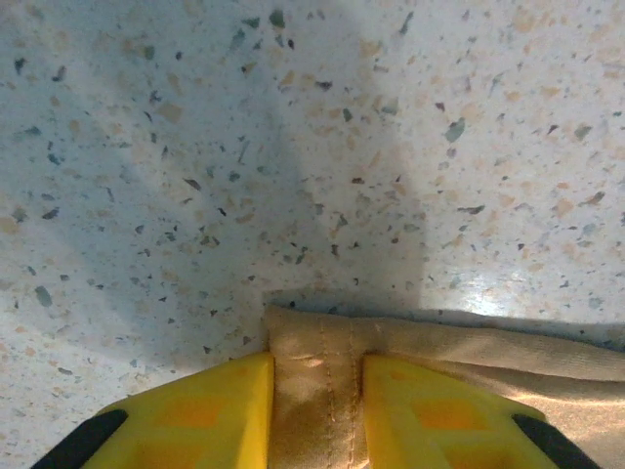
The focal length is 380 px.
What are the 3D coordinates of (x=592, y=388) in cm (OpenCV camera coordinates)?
(6.8, 3.7, 9.1)

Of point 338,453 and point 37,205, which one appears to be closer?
point 37,205

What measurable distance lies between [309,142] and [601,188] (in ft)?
0.189

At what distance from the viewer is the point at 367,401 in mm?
84

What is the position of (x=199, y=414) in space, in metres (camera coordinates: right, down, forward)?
(-0.020, 0.031, 0.066)

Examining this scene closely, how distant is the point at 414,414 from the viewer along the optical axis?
0.208 feet

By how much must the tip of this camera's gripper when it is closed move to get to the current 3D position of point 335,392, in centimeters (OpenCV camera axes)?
(0.4, 0.4, -0.1)

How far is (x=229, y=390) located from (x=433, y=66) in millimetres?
69

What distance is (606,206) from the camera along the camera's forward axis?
7.5 centimetres

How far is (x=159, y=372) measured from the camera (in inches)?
3.74

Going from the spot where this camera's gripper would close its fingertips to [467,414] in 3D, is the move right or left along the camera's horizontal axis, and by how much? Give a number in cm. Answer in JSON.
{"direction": "right", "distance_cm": 2.5}

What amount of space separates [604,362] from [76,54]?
0.127 m

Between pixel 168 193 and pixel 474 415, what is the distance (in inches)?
2.71

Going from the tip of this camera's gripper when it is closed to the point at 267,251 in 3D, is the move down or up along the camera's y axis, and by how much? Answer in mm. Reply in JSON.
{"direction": "up", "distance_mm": 31}

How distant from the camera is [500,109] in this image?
68mm

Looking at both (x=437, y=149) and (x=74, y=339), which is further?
(x=74, y=339)

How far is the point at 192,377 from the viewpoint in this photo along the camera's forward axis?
0.247ft

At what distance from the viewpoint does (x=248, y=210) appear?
0.252ft

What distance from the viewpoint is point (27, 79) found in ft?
0.221

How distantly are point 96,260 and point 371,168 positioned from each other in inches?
2.44

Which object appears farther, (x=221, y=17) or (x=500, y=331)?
(x=500, y=331)

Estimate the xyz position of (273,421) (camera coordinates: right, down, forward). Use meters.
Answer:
(-0.010, 0.048, 0.096)

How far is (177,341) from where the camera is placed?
91 millimetres

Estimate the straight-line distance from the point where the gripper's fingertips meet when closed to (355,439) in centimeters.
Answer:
2.1

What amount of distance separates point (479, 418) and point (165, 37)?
0.083 metres
